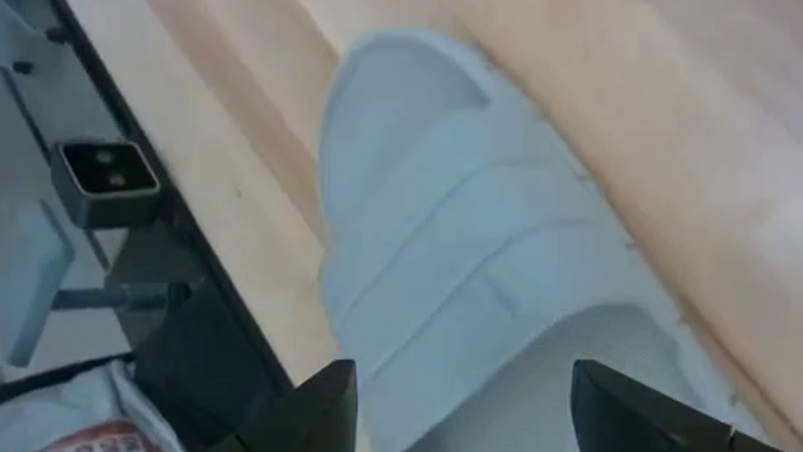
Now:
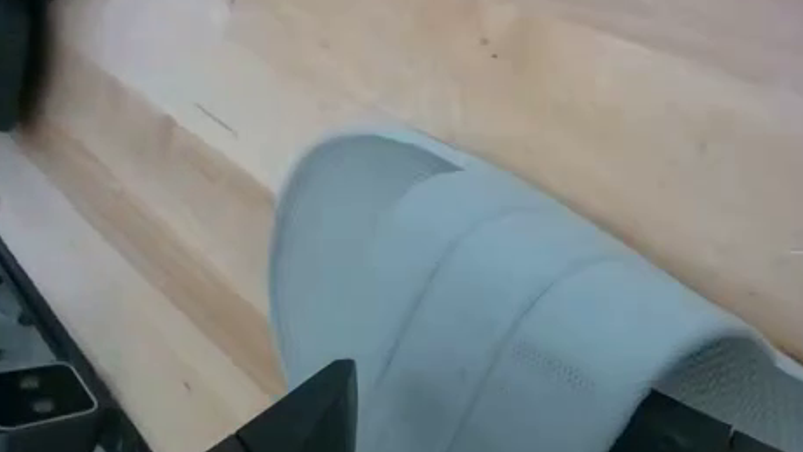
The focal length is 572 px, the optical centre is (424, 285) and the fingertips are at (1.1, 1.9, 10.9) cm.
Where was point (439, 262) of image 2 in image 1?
[450, 191]
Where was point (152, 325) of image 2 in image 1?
[210, 129]
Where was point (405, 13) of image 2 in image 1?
out of view
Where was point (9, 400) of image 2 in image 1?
[91, 171]
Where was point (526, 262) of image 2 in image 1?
[508, 206]
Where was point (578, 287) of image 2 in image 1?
[541, 241]
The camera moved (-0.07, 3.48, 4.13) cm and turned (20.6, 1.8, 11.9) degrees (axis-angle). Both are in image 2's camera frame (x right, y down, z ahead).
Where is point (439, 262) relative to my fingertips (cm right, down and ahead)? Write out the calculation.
Match in image 1: (450, 191)
Lens distortion: small
With the camera's turn undone = (450, 191) rotated by (-20.6, -1.8, -11.9) degrees = (434, 396)
Shift in y = 396 - 262 = 134 px
Pixels from centre = 396 - 285 = 111 px
Depth = (focal length * move down - pixels from centre * move ahead) / shift = (572 * 3.48 - 111 * 4.13) / 134 = (1990.56 - 458.43) / 134 = 1532.13 / 134 = 11.4 cm
Right of the camera = (x - centre x) * depth / focal length = (439 - 424) * 11.4 / 572 = 0.3 cm
Down from the camera = (y - centre y) * depth / focal length = (262 - 285) * 11.4 / 572 = -0.5 cm
From the fingertips = (right, down, depth) - fingertips = (0.3, -0.5, 11.4) - (1.1, 1.9, 10.9) = (-0.8, -2.4, 0.5) cm
Between the fingers? no
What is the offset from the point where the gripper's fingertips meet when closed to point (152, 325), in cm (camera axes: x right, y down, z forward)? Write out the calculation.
Match in image 1: (210, 129)
Lens distortion: small
With the camera's turn undone = (210, 129) rotated by (-20.6, -1.8, -11.9) degrees = (187, 385)
Shift in y = 385 - 325 = 60 px
Pixels from centre = 385 - 285 = 100 px
Depth = (focal length * move down - pixels from centre * move ahead) / shift = (572 * 3.48 - 100 * 4.13) / 60 = (1990.56 - 413) / 60 = 1577.56 / 60 = 26.3 cm
Right of the camera = (x - centre x) * depth / focal length = (152 - 424) * 26.3 / 572 = -12.5 cm
Down from the camera = (y - centre y) * depth / focal length = (325 - 285) * 26.3 / 572 = 1.8 cm
From the fingertips = (right, down, depth) - fingertips = (-12.5, 1.8, 26.3) - (1.1, 1.9, 10.9) = (-13.6, -0.1, 15.4) cm
Between the fingers? no
